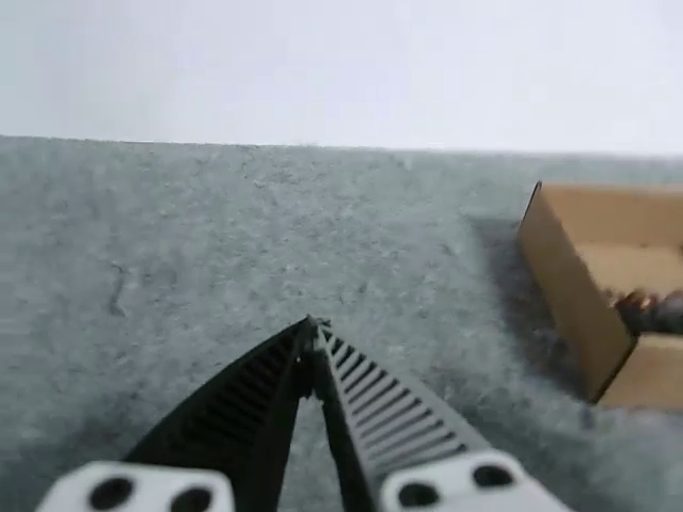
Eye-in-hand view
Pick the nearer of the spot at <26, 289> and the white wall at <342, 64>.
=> spot at <26, 289>
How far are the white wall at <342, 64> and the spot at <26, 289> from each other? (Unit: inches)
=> 11.5
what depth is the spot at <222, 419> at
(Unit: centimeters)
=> 9.2
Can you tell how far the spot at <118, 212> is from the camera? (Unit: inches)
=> 13.6
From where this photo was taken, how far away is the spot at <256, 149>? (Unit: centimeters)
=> 43.7
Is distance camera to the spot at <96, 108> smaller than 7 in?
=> Nope
